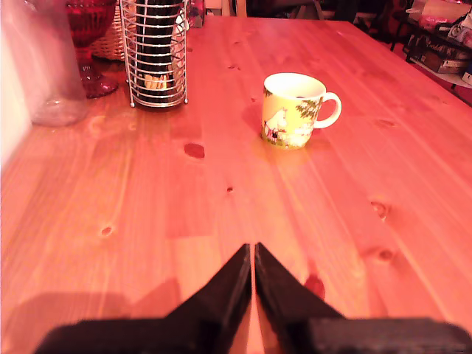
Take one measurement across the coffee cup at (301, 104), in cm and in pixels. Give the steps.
Real size ≈ 10.2 cm
Endpoints: (299, 147), (303, 75)
Apparent size = sqrt((303 - 299)^2 + (147 - 75)^2) = 72 px
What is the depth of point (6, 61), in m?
0.388
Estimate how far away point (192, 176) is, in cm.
39.8
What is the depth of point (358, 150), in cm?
47.2
